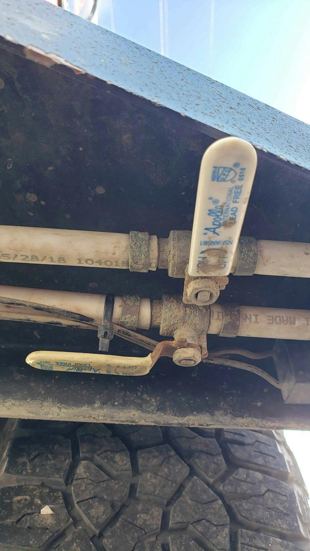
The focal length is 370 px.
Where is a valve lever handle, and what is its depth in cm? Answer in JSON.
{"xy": [221, 205], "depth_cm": 16.6}
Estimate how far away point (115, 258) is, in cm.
23.3
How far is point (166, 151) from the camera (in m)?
0.244
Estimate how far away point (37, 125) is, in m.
0.240
